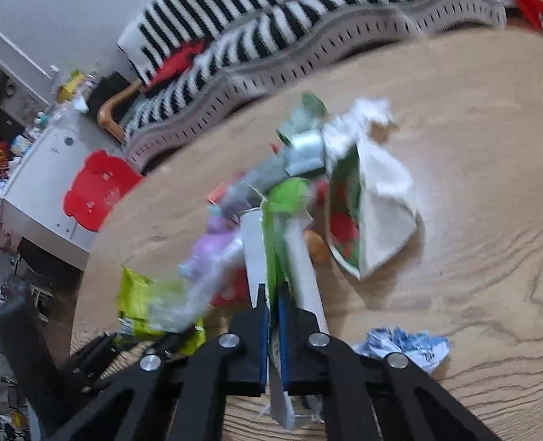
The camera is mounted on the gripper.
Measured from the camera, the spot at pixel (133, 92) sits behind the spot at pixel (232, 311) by 84.6 centimeters.
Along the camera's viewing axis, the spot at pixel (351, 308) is 16.5 centimeters out.
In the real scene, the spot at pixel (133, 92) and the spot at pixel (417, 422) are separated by 147.8 centimeters, point to point.
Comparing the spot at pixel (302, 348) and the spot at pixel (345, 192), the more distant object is the spot at pixel (345, 192).
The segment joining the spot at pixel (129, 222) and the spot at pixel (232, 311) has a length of 37.0 centimeters.
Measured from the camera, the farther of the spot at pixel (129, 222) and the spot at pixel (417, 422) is the spot at pixel (129, 222).
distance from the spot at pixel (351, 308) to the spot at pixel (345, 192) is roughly 8.7 centimeters
